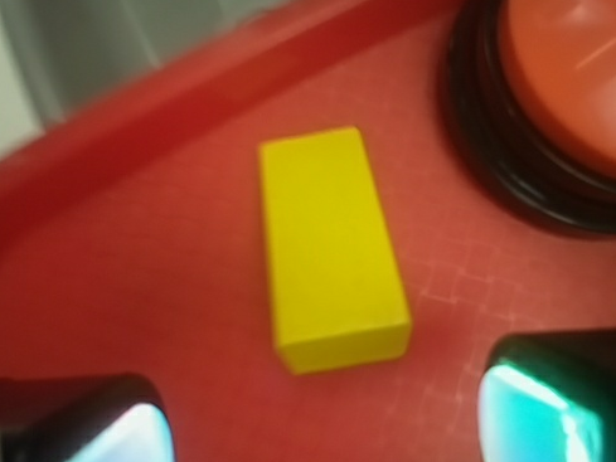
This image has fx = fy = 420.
How wide is the wedge at pixel (330,251) where the fingers would close on it (metres)? Return JSON.
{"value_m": 0.030}
Roughly how long would you say the wedge at pixel (330,251) is (metres)? Return JSON.
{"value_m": 0.063}
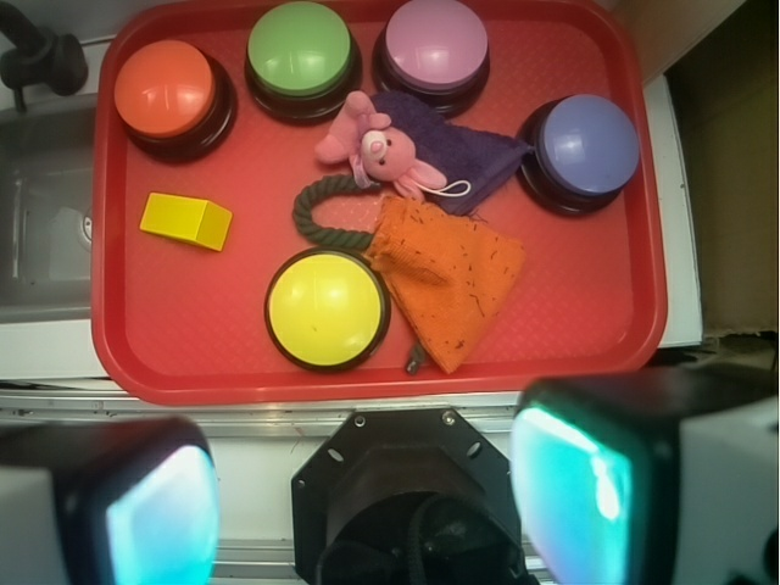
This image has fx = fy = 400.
How wide is the yellow button at pixel (326,307) where the fingers would close on it (metres)? Return JSON.
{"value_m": 0.082}
